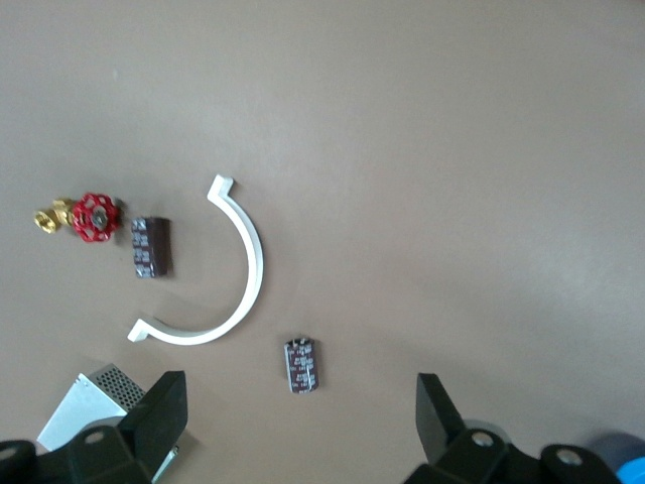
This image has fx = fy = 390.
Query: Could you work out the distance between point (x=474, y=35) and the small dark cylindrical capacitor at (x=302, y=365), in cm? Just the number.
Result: 35
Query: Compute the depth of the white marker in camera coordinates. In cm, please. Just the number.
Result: Not found.
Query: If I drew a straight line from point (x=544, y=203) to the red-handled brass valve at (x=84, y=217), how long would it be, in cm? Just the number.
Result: 44
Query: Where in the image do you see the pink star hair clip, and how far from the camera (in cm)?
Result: Pink star hair clip not found.
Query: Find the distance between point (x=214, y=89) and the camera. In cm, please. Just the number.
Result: 40
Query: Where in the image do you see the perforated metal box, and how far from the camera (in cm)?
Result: (x=96, y=401), 40 centimetres
